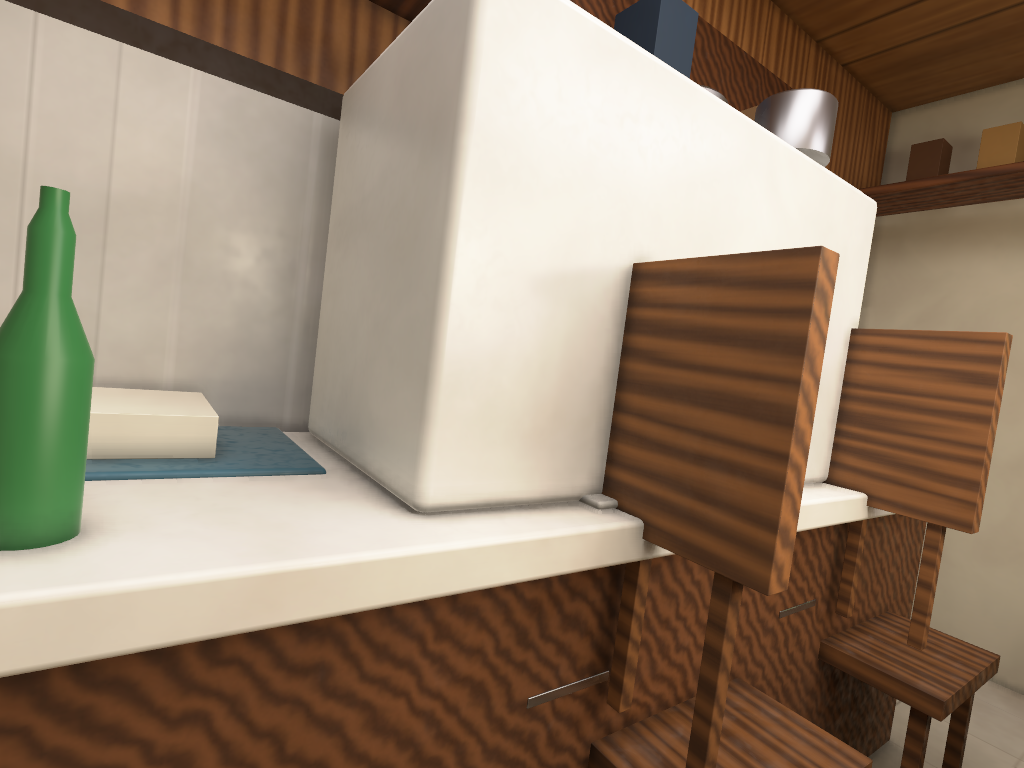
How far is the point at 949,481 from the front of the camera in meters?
1.210

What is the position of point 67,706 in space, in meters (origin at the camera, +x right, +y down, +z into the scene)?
(-0.415, 0.301, 0.494)

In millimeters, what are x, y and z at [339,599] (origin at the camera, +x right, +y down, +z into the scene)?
(-186, 233, 571)

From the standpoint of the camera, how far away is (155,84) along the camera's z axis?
1032 millimetres

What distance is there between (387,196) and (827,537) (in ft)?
4.401

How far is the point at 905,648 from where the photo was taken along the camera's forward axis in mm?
1438

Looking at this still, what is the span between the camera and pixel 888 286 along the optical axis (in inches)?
109.24

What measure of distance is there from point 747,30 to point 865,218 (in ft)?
3.793

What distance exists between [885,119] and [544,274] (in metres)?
3.017

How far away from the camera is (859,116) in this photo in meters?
2.623

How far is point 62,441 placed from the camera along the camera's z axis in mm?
507

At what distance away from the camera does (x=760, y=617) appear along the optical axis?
4.003 feet

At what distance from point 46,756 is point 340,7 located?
140.2 centimetres

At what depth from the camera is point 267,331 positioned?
119.8cm

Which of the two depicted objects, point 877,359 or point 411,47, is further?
point 877,359

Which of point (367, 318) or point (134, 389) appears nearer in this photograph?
point (367, 318)

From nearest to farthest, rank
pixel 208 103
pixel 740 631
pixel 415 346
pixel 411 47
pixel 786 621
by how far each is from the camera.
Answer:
1. pixel 415 346
2. pixel 411 47
3. pixel 208 103
4. pixel 740 631
5. pixel 786 621

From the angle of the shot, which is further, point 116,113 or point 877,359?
point 877,359

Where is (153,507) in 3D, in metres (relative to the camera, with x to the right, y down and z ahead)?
(-0.435, 0.150, 0.641)

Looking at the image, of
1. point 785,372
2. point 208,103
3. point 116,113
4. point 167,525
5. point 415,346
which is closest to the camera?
point 167,525

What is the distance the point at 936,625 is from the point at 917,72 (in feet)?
8.516

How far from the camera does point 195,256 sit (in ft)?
3.618

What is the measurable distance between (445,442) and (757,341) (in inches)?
17.62
